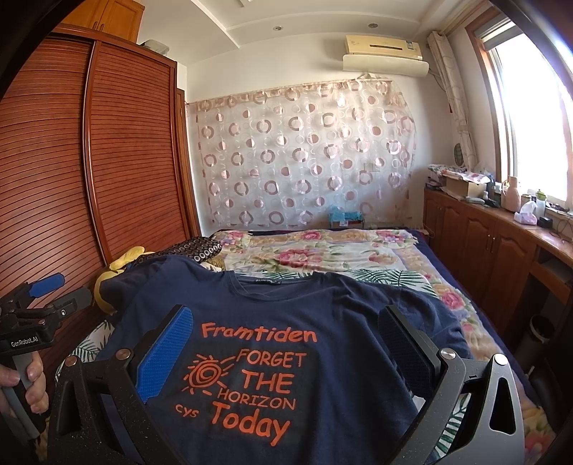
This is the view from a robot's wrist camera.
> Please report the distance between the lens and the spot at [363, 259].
about 112.4 cm
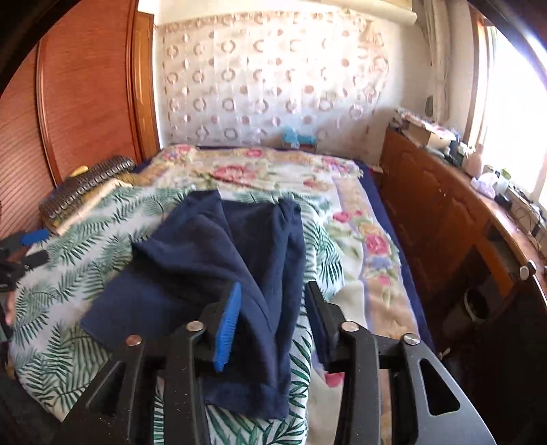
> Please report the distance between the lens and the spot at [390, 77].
about 132.0 cm
